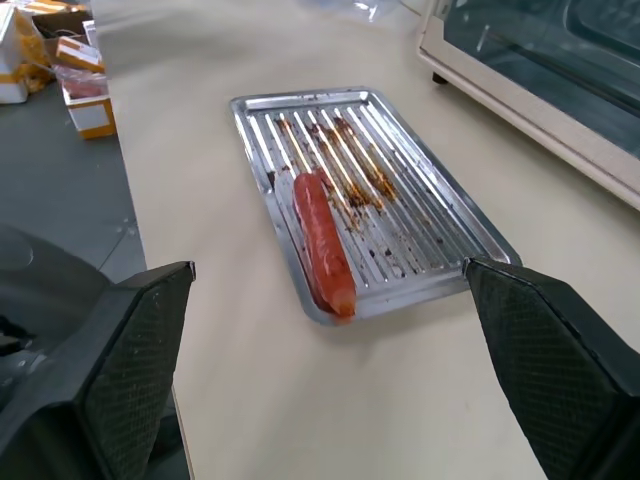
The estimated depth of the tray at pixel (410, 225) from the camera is 10 inches.
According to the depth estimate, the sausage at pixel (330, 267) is 8 inches from the camera.
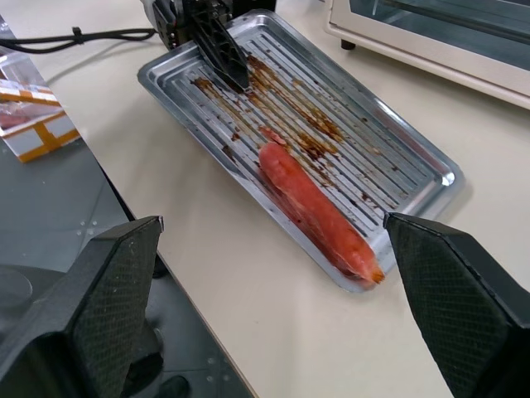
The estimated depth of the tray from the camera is 10 inches.
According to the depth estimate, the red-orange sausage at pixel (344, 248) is 8 inches from the camera.
